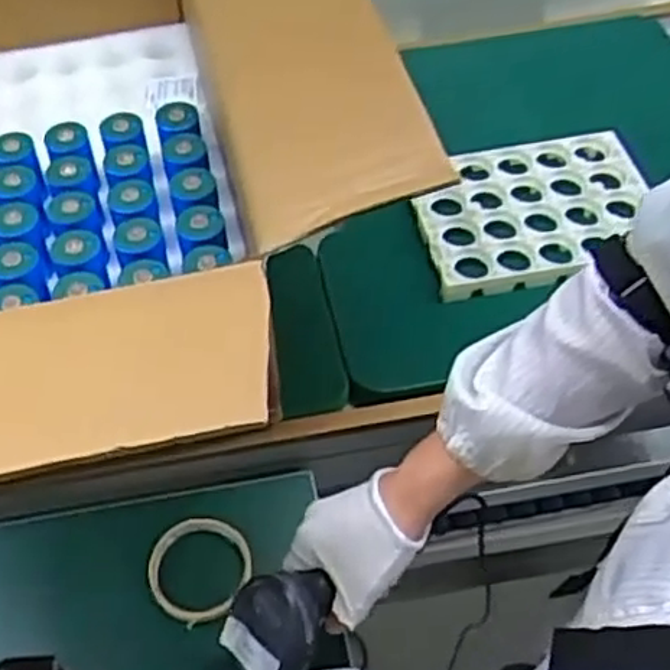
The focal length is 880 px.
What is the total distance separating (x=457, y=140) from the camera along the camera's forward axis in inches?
42.62

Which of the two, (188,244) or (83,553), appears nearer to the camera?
(188,244)

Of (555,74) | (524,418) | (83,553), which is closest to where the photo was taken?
(524,418)

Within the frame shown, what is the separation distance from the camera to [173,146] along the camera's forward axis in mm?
767

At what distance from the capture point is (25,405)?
0.605 metres

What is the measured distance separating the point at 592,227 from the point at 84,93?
55.7 centimetres

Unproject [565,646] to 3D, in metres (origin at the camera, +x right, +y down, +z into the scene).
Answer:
(0.142, 0.193, 0.563)

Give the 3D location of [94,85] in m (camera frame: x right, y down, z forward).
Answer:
(-0.264, -0.274, 0.942)

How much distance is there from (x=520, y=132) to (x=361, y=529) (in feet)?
2.199

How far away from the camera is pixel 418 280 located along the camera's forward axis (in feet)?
3.231

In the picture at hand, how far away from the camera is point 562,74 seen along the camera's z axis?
1120 mm

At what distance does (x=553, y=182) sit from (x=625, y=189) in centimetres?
7.2

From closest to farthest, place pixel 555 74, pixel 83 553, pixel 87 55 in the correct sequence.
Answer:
pixel 83 553 → pixel 87 55 → pixel 555 74

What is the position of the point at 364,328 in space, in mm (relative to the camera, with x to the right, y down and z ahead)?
(30, -7, 919)

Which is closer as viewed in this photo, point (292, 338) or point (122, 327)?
point (122, 327)

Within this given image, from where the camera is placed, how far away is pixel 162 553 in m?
0.757

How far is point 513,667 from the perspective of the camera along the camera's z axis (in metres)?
1.449

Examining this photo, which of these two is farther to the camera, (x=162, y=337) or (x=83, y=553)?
(x=83, y=553)

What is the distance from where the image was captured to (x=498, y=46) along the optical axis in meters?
1.118

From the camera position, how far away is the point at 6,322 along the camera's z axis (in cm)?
58.3

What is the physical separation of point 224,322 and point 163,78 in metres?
0.406

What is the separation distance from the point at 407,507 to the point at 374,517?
0.025 meters

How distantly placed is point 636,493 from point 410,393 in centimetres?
48.3
